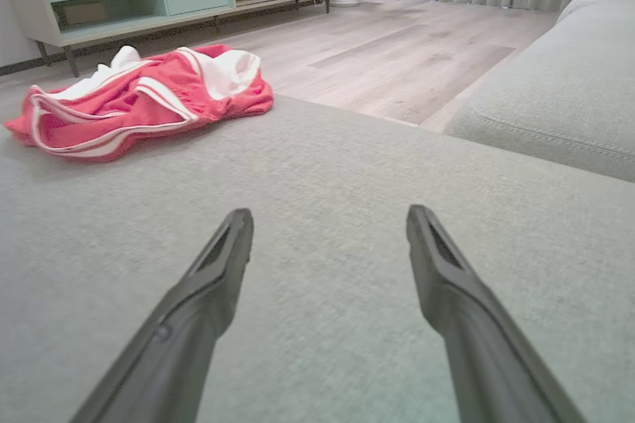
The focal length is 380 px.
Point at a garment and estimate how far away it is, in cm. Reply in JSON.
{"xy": [160, 94], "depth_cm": 34.2}
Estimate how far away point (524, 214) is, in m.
0.241
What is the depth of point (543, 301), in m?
0.180
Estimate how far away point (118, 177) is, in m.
0.288
